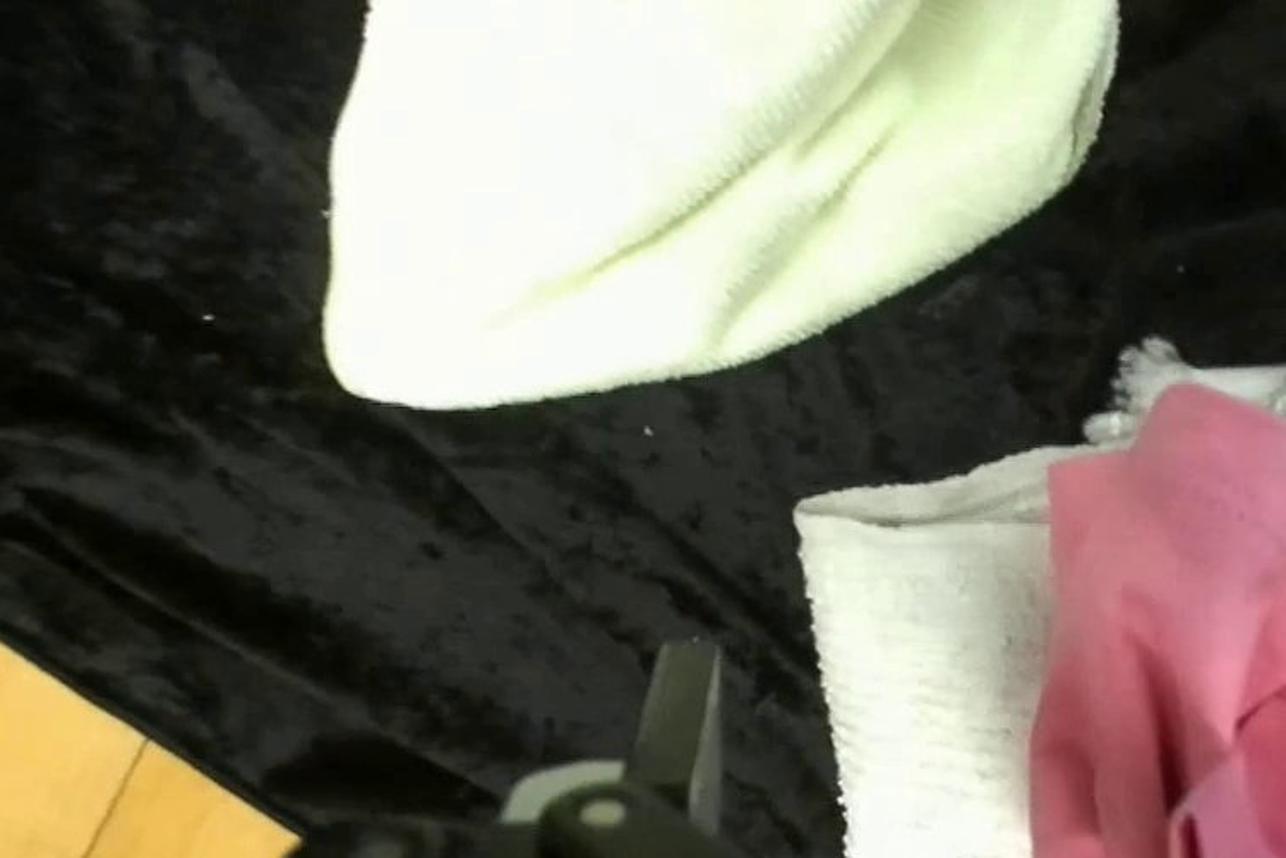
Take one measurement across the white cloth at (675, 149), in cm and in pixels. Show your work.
True size ≈ 15.6 cm
Endpoints: (333, 149), (1086, 149)
Size in the image = 1086 − 333 = 753 px
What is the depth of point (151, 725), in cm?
34.0
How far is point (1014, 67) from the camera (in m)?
0.238
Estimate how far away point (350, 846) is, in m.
0.106
